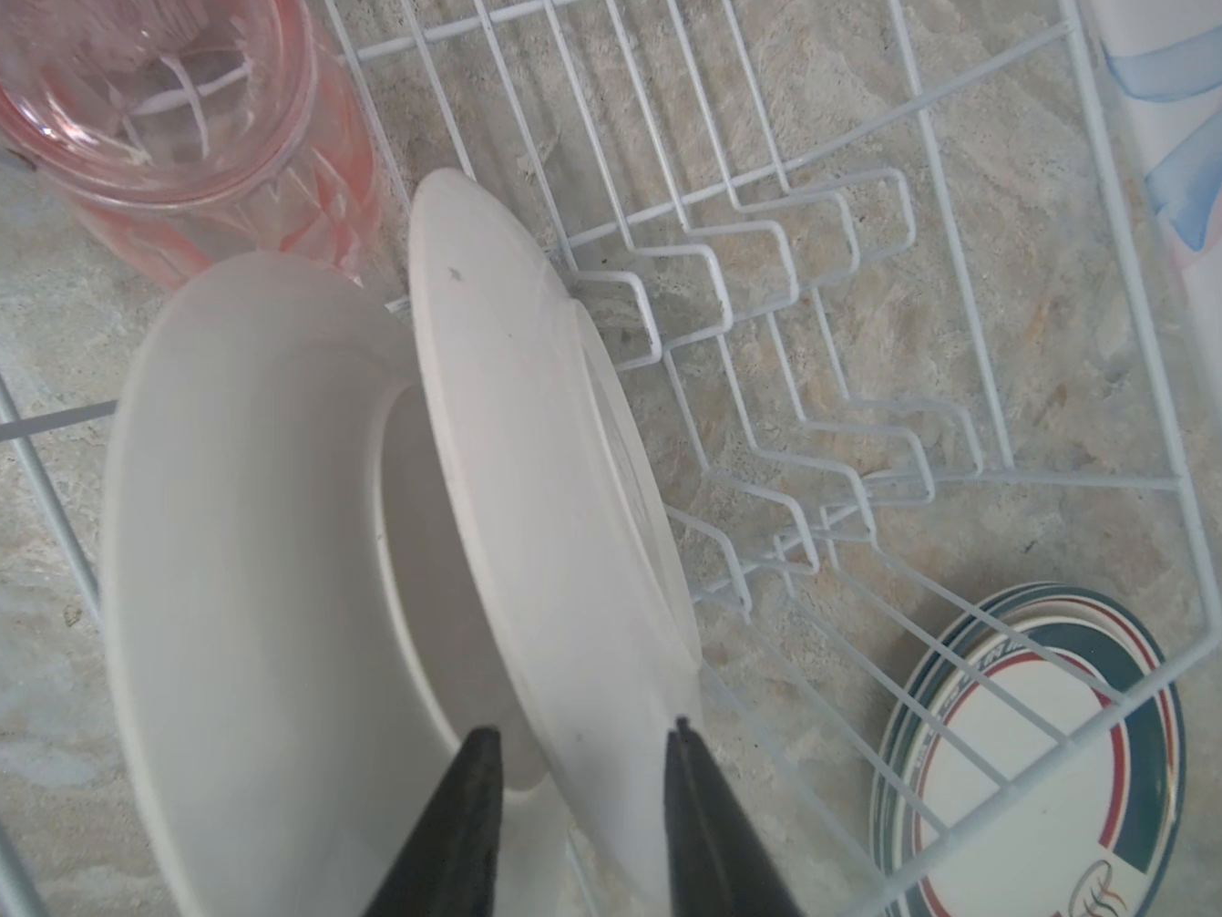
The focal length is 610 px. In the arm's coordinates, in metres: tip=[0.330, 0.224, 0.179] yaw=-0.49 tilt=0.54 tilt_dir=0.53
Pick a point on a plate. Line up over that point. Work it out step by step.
Plate: pixel (286, 788)
Spot straight below the gripper: (575, 765)
Offset right in the picture ≈ -0.042 m
Offset up in the picture ≈ -0.001 m
Picture right, in the arm's axes = (cos(yaw), sin(yaw)) = (cos(-0.49), sin(-0.49)) = (0.882, -0.471)
Picture up, in the arm's axes = (-sin(yaw), cos(yaw)) = (0.471, 0.882)
Move = offset right · picture right + offset up · picture up = -0.042 · (0.882, -0.471) + (-0.001) · (0.471, 0.882) = (-0.038, 0.019) m
New position = tip + move = (0.330, 0.224) + (-0.038, 0.019) = (0.292, 0.243) m
Length of the move = √((-0.038)² + 0.019²) = 0.042 m
Lined up before the move (within 0.02 m)? 0.042 ≥ 0.02, so no
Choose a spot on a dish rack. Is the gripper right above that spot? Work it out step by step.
Dish rack: pixel (687, 256)
Spot straight below the gripper: (575, 765)
Offset right in the picture ≈ 0.103 m
Offset up in the picture ≈ 0.116 m
Picture right, in the arm's axes = (cos(yaw), sin(yaw)) = (cos(-0.49), sin(-0.49)) = (0.882, -0.471)
Picture up, in the arm's axes = (-sin(yaw), cos(yaw)) = (0.471, 0.882)
Move = offset right · picture right + offset up · picture up = 0.103 · (0.882, -0.471) + 0.116 · (0.471, 0.882) = (0.145, 0.054) m
New position = tip + move = (0.330, 0.224) + (0.145, 0.054) = (0.475, 0.278) m
Length of the move = √(0.145² + 0.054²) = 0.155 m
Lined up (within 0.02 m)? 0.155 ≥ 0.02, so no
